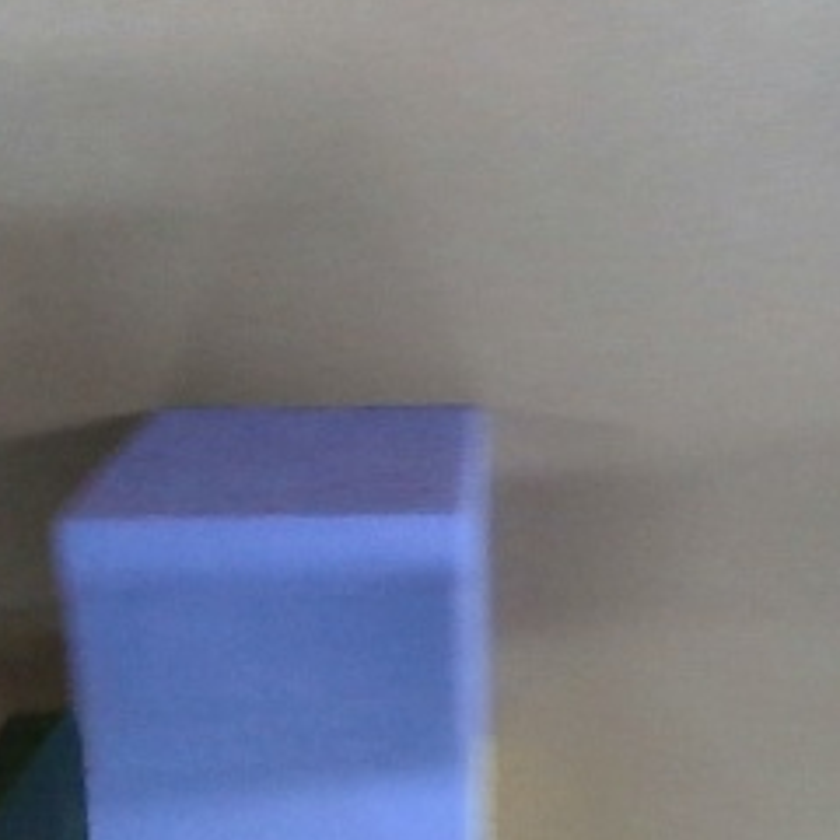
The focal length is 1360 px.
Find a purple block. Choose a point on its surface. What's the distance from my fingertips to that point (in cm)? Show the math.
Where the fingertips would meet: at (486, 730), depth ≈ 16.4 cm
Purple block: at (274, 565), depth ≈ 19.4 cm
Ahead = object depth − fingertip depth = 19.4 − 16.4 = 3.0 cm
Right of the fingertips ≈ -3.2 cm
Down from the fingertips ≈ -1.3 cm
Distance = √(ahead² + right² + down²) = √(3.0² + (-3.2)² + (-1.3)²) = 4.6 cm
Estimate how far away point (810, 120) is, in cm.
25.2
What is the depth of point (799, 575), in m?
0.265
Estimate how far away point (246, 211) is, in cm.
24.9
